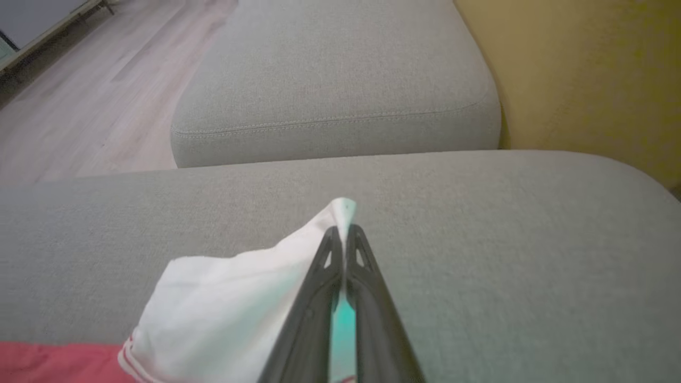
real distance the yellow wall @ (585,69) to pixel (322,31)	0.401 m
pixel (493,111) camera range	0.386 m
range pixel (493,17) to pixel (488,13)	0.023 m
